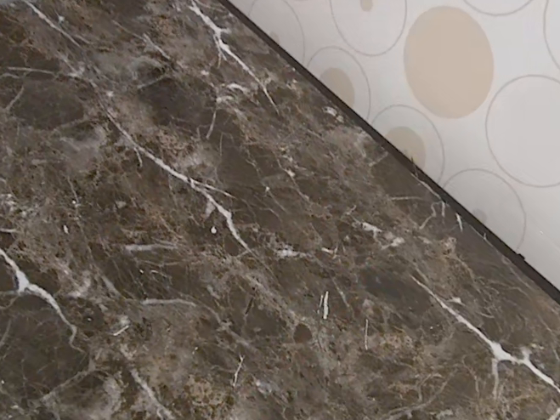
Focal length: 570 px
Q1. Say the depth of the surface at column 478, row 246.
A. 134.2 inches
B. 73.3 inches
C. 21.9 inches
D. 40.0 inches
A1. C.

Q2. Which one is less deep in the scene, the surface at column 204, row 55 or the surface at column 140, row 225?
A. the surface at column 140, row 225
B. the surface at column 204, row 55
A2. A.

Q3. How far away from the viewer does the surface at column 551, row 198 sit?
A. 21.3 inches
B. 31.5 inches
A3. A.

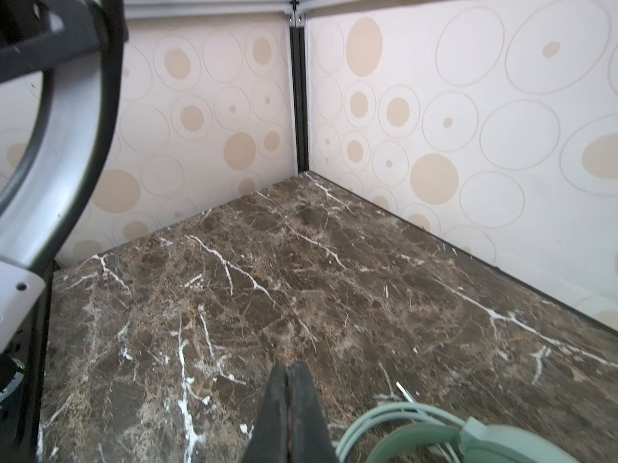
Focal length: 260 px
Q4. Say the depth of the surface at column 18, row 117.
A. 52.6 inches
B. 30.3 inches
C. 17.4 inches
D. 10.0 inches
A4. C.

Q5. Which one is less deep in the scene, the surface at column 114, row 70 or the surface at column 170, row 245?
A. the surface at column 170, row 245
B. the surface at column 114, row 70
A5. B.

Q6. How far away from the viewer does the surface at column 136, row 230 sit?
A. 26.0 inches
B. 37.3 inches
C. 18.1 inches
A6. A.

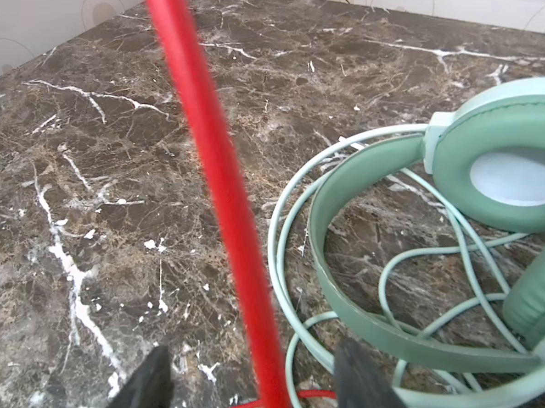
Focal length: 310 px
Q7. Say the depth of the surface at column 464, row 167.
A. 14.9 inches
B. 4.7 inches
C. 2.7 inches
D. 8.4 inches
A7. D.

Q8. Which one is less deep in the scene, the surface at column 152, row 340 or the surface at column 539, row 151?
A. the surface at column 152, row 340
B. the surface at column 539, row 151
A8. B.

Q9. How far away from the viewer does the surface at column 112, row 49 sit?
A. 6.9 inches
B. 11.7 inches
C. 19.9 inches
A9. C.

